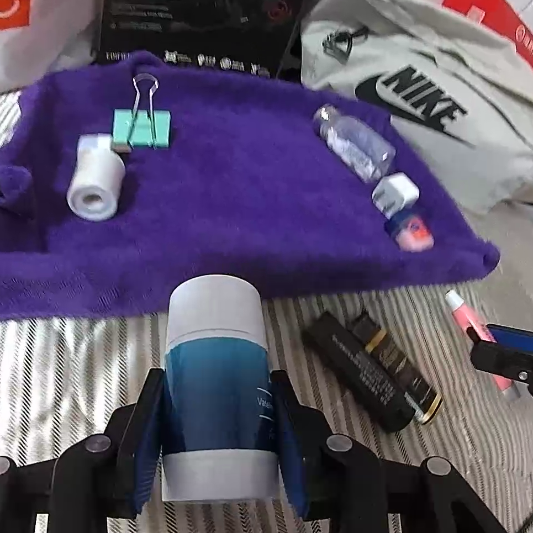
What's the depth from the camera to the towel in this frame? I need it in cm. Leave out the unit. 20.9
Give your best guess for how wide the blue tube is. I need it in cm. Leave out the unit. 3.3
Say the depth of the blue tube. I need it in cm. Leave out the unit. 9.4
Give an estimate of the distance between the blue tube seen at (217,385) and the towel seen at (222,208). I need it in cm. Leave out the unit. 13.9
